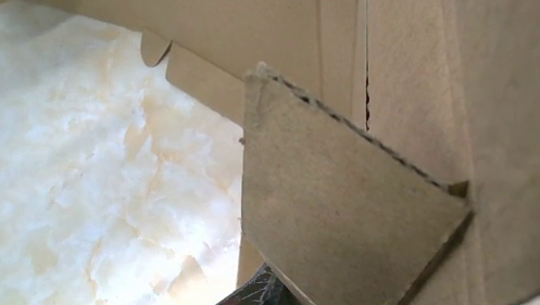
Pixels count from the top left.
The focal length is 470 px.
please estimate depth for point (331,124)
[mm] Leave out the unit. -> 70
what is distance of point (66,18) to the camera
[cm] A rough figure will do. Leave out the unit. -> 40
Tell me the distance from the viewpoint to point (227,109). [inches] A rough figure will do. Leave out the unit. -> 13
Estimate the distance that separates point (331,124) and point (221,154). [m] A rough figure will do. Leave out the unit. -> 0.25
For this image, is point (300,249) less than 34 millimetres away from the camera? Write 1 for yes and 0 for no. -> 0
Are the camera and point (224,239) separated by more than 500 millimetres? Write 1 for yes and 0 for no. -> 0
